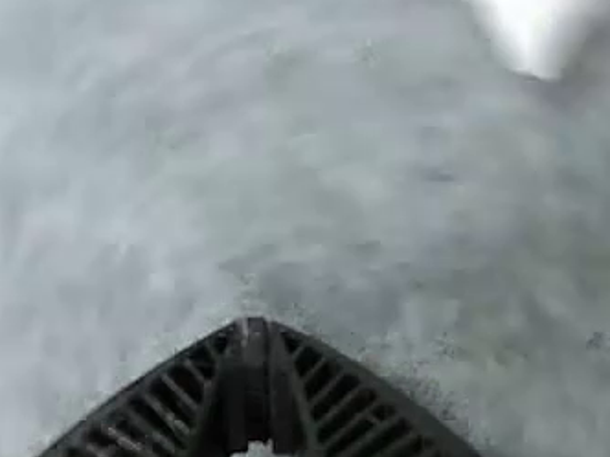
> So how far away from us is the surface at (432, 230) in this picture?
The depth is 12.5 centimeters.
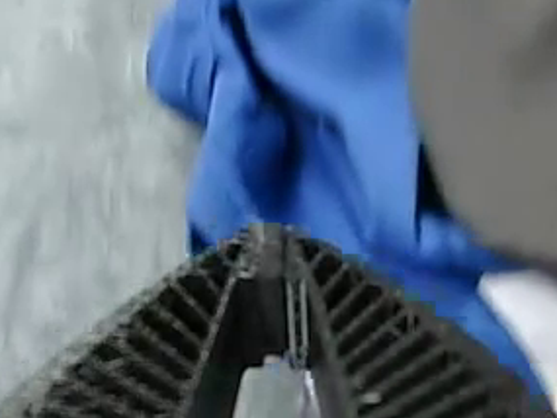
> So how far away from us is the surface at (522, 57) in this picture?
The depth is 19.0 centimeters.
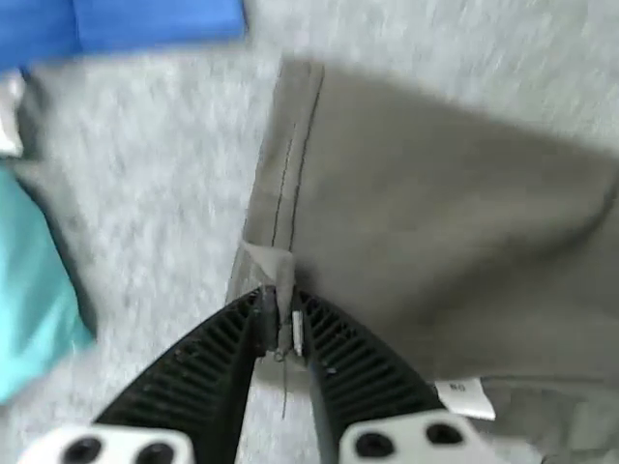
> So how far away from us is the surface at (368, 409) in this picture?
The depth is 8.3 centimeters.
